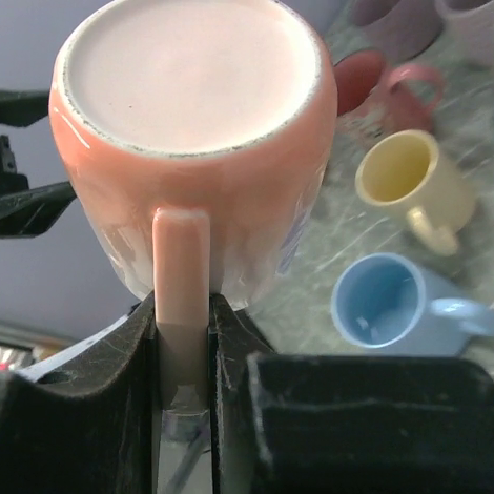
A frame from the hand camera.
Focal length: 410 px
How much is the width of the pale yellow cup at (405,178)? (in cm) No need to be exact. The pale yellow cup at (405,178): about 7 cm.
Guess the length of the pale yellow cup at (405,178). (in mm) Probably 121 mm.
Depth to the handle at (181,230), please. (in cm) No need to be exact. It's about 10 cm away.
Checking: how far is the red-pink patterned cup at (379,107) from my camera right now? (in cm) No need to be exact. Around 44 cm.
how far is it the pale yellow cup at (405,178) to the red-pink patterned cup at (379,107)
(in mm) Somewhere around 82 mm.
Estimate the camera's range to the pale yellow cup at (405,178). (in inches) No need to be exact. Its depth is about 18 in.
